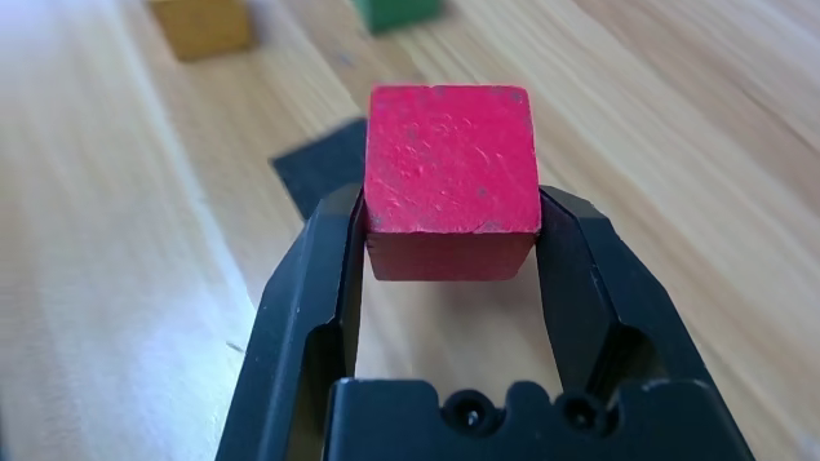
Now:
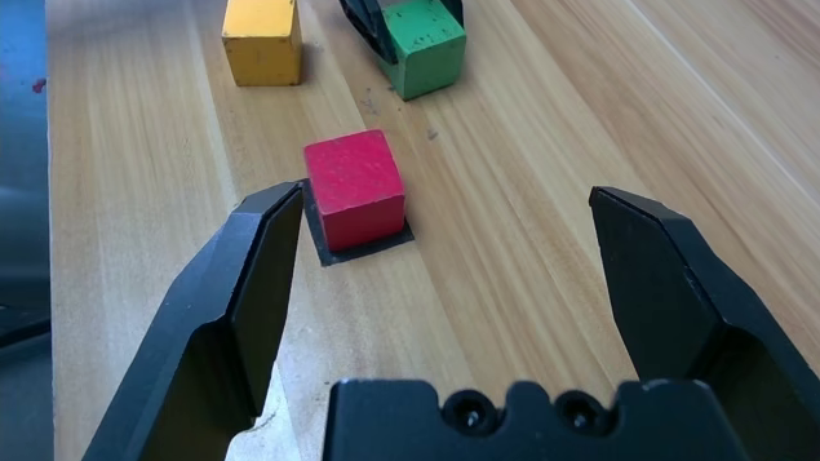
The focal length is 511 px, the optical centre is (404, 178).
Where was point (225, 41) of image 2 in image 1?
[155, 9]
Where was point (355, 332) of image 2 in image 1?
[380, 324]
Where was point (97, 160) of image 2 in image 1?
[20, 180]
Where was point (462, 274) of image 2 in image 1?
hidden
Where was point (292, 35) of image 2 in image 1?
out of view
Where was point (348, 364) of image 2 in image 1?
[380, 365]
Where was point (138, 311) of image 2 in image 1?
[105, 353]
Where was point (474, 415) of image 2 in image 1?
on the gripper
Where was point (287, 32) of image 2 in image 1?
out of view
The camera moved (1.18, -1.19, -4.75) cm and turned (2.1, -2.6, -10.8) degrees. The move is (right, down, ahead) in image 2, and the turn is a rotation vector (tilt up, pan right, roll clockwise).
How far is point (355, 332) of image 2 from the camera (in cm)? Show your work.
Match in image 1: (380, 324)
Lens distortion: small
Without the rotation = (380, 324) rotated by (-2.1, 2.6, 10.8) degrees = (374, 339)
Disparity in x = 374 - 355 = 19 px
Pixels from centre = 374 - 404 = -30 px
Depth = (focal length · move right - pixels from centre · move ahead) / disparity = (511 · 1.18 - (-30) · (-4.75)) / 19 = (602.98 - 142.5) / 19 = 460.48 / 19 = 24.2 cm
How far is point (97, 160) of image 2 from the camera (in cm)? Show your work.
Match in image 1: (20, 180)
Lens distortion: small
Without the rotation = (20, 180) rotated by (-2.1, 2.6, 10.8) degrees = (60, 131)
Disparity in x = 60 - 97 = -37 px
Pixels from centre = 60 - 404 = -344 px
Depth = (focal length · move right - pixels from centre · move ahead) / disparity = (511 · 1.18 - (-344) · (-4.75)) / (-37) = (602.98 - 1634) / (-37) = -1031.02 / (-37) = 27.9 cm
